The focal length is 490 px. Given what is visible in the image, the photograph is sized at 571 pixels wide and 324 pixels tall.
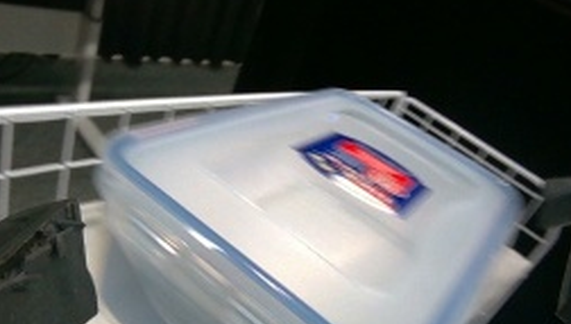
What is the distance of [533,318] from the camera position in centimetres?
113.1

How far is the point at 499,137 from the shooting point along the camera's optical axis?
1.147 m

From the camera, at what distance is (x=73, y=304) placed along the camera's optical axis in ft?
0.256

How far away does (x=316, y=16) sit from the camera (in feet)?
4.732

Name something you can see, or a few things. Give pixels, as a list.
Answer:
- blurred box (309, 239)

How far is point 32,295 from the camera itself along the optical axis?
6.7cm

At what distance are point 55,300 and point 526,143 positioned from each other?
1.185 m

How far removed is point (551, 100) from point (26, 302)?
1178 millimetres

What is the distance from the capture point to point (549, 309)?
110.9cm

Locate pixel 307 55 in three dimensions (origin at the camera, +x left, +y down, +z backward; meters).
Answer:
(-0.062, -0.309, -1.474)

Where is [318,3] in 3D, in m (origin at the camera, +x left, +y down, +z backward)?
(-0.092, -0.445, -1.434)

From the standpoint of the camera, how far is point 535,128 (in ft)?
3.589

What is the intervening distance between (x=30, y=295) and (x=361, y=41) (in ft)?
4.440

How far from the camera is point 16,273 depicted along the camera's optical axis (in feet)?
0.213
